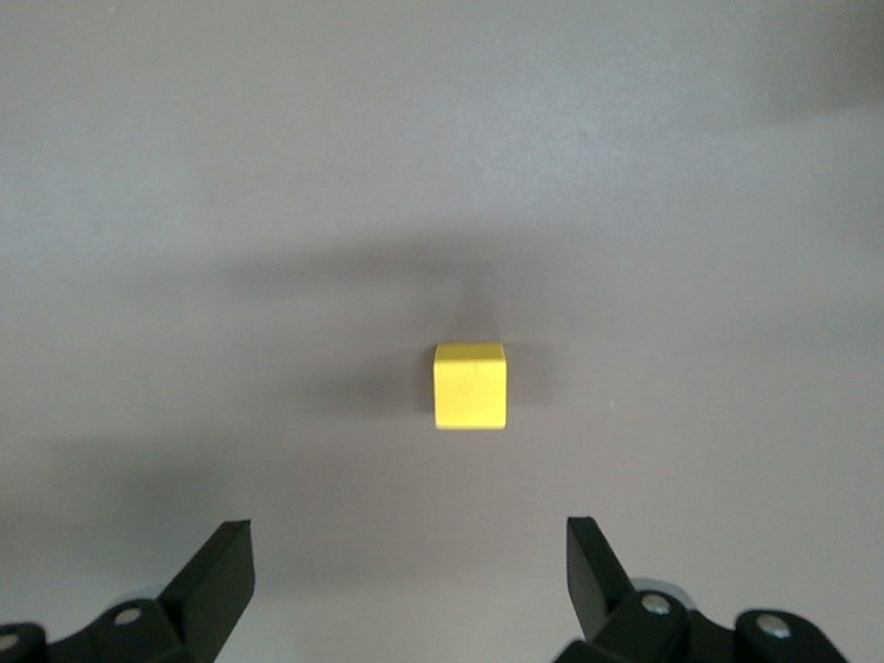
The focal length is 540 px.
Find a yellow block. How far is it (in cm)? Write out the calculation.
Position in the image: (467, 369)
Edges: (470, 343), (470, 428)
Size in pixels = 428 − 343 = 85 px
Actual size ≈ 6.3 cm
Distance from the camera = focal length × actual size ÷ size in pixels = 540 × 6.3 ÷ 85 = 40.0 cm
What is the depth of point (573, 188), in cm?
37.6
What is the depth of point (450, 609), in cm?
47.8
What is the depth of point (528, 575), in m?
0.463
